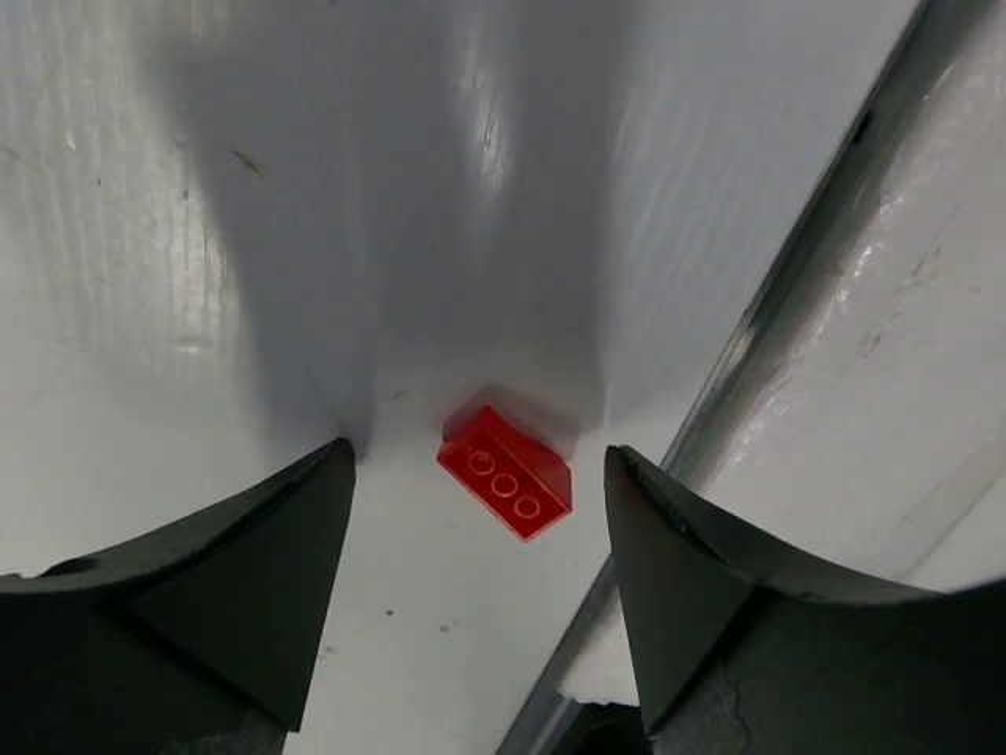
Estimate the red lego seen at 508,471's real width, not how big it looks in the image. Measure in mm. I'd put it at 21 mm.
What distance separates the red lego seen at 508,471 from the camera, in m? Somewhere near 0.146 m.
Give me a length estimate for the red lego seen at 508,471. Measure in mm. That's around 32 mm.
